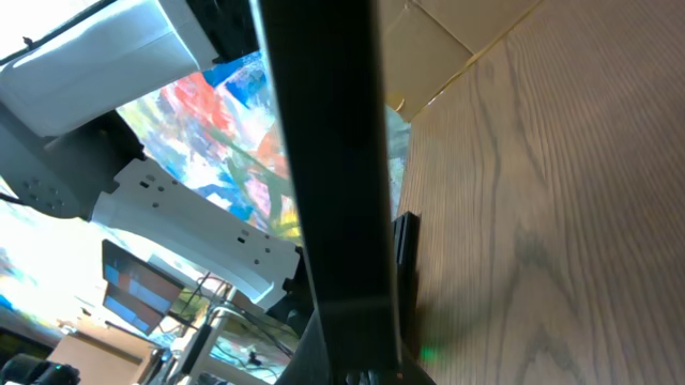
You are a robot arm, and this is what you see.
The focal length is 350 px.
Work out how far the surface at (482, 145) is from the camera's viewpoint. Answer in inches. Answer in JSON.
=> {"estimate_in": 20.5}
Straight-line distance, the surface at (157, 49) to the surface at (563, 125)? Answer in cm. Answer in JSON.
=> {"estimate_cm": 41.2}
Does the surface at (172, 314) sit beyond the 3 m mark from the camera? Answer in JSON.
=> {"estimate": false}
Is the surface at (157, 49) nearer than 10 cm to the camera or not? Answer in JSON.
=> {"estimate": false}
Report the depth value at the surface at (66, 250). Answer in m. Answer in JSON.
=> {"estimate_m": 2.187}
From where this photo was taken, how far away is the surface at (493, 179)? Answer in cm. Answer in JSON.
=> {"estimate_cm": 45.3}
